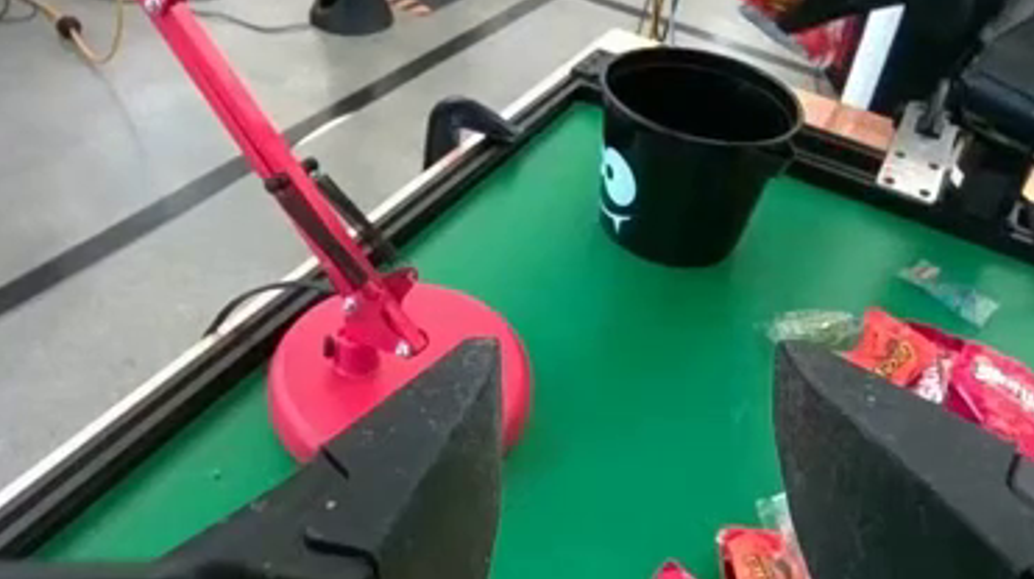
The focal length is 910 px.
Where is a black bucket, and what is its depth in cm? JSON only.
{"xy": [659, 207], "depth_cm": 63.3}
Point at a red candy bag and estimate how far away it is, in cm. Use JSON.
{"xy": [753, 549], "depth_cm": 45.1}
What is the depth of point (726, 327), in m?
0.619
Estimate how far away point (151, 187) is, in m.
2.048
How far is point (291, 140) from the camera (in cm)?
227.0
